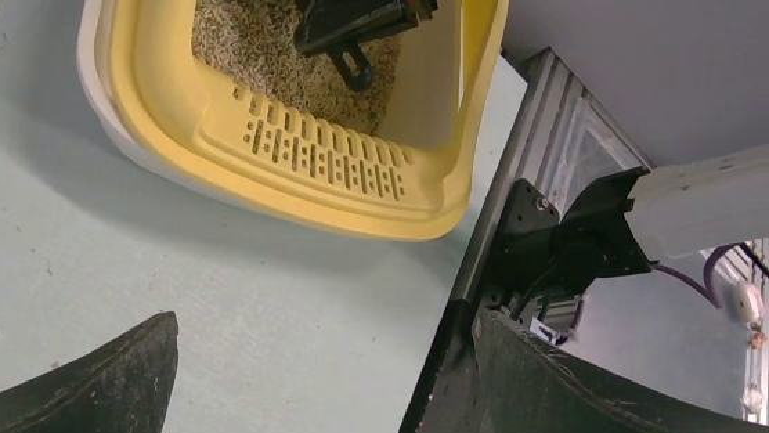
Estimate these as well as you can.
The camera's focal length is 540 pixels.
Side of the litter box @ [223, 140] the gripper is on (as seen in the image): right
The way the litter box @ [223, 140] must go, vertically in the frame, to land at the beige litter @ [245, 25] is up.
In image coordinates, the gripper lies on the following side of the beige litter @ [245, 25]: right.
